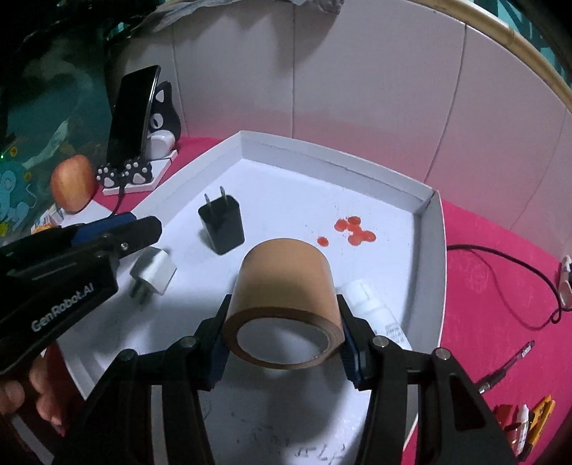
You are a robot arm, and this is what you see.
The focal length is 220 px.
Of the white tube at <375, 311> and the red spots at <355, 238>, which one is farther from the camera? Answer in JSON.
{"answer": "red spots"}
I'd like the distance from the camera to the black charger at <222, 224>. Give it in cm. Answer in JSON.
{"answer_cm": 16.0}
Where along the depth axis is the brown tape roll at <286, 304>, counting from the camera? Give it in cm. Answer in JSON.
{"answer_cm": 7.4}
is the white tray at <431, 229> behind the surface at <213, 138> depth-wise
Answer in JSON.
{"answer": false}
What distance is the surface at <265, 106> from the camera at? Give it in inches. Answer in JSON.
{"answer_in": 10.2}
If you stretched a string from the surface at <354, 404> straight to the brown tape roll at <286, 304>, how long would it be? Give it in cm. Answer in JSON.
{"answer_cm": 10.3}
